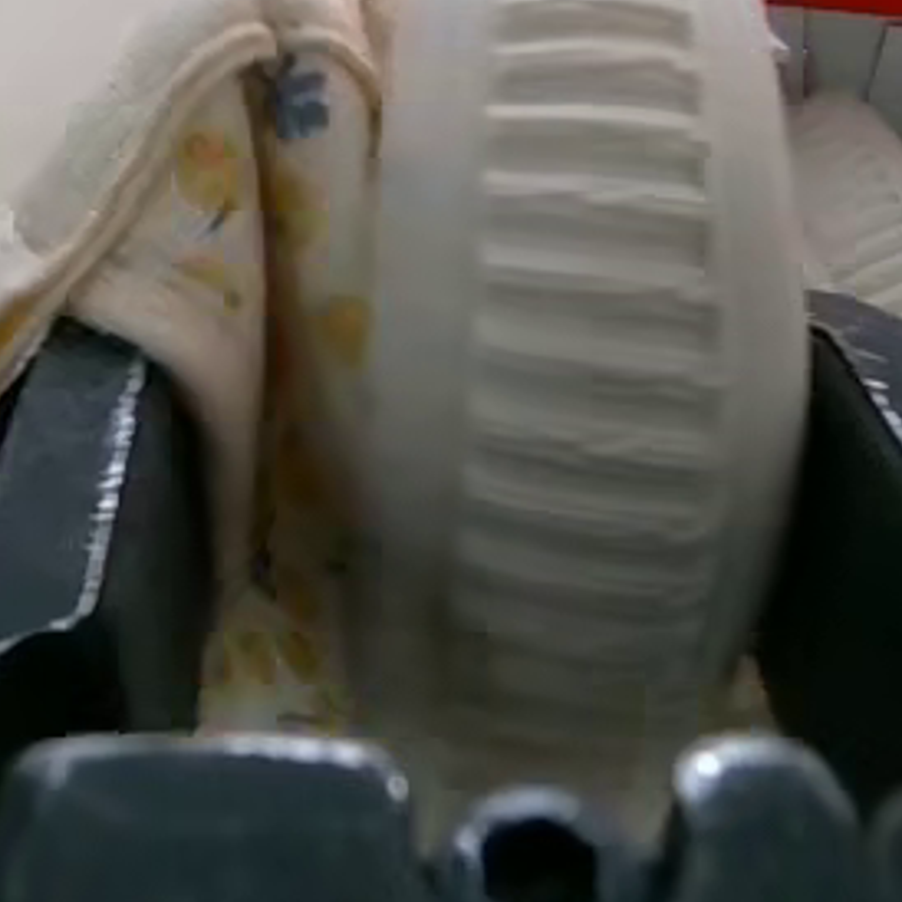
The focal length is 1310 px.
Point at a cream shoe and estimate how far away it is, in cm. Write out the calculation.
Pixel: (597, 294)
Edge pixels: (367, 352), (806, 394)
Size in pixels = sqrt((806 - 367)^2 + (394 - 352)^2) = 441 px
Real size ≈ 2.5 cm
Depth = focal length * real size / size in pixels = 1310 * 2.5 / 441 = 7.4 cm
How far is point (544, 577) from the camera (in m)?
0.073
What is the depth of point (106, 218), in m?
0.078
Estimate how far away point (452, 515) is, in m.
0.074
